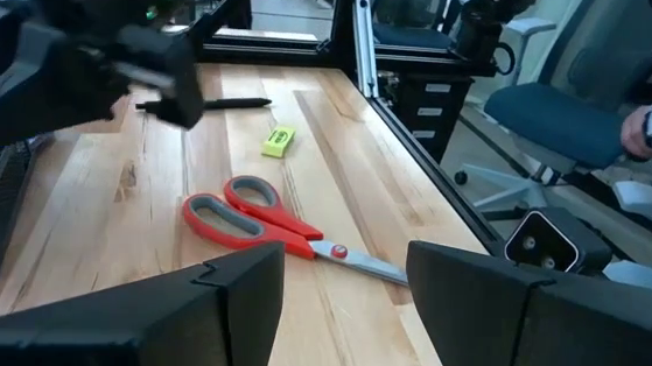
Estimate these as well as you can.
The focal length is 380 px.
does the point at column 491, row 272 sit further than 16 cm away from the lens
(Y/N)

N

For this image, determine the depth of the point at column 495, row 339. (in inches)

3 in

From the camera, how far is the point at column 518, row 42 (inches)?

61 in

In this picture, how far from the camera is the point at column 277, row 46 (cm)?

58 cm

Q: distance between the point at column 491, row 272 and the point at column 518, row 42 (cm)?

176 cm

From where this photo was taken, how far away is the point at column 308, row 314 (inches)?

9 in

